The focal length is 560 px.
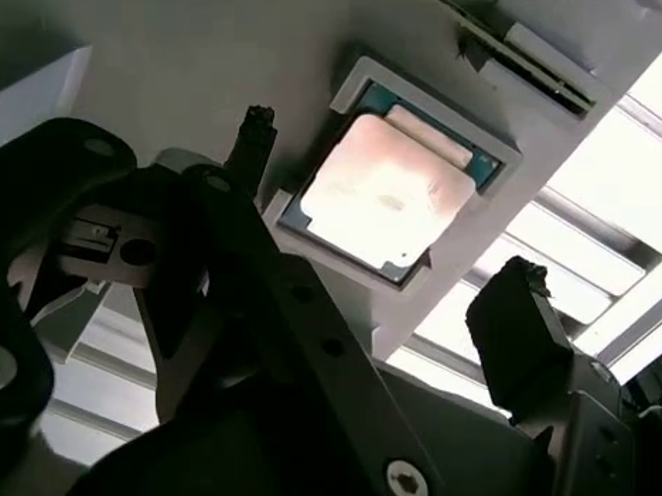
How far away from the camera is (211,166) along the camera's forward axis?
114 millimetres

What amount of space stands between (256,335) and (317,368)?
0.60 inches

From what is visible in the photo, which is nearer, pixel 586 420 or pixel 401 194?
pixel 586 420

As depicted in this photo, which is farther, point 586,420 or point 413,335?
point 413,335

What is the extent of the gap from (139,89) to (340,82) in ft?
0.199

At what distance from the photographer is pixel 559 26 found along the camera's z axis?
154 millimetres

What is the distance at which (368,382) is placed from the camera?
0.245 ft

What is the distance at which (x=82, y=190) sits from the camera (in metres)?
0.090

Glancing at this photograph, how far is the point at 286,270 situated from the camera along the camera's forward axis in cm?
9.2

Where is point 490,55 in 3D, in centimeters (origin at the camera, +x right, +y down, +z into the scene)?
(4.0, -4.8, 14.0)

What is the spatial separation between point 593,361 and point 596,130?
9.1 cm

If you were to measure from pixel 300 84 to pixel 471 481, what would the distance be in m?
0.126

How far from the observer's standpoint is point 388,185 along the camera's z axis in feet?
0.551

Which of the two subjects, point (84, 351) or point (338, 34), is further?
point (84, 351)

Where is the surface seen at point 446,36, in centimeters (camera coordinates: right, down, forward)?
(3.3, -6.0, 15.8)

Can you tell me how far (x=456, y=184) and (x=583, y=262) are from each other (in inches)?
2.88

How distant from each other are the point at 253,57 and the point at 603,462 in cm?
13.5

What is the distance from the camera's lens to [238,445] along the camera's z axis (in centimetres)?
6.8

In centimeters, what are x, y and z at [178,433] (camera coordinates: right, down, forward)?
(-1.8, 2.2, 6.7)

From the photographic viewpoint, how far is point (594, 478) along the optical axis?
0.078 m

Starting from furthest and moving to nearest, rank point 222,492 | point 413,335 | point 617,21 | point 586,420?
point 413,335, point 617,21, point 586,420, point 222,492

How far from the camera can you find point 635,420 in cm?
10.2

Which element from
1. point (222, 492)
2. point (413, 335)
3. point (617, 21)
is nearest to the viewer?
point (222, 492)
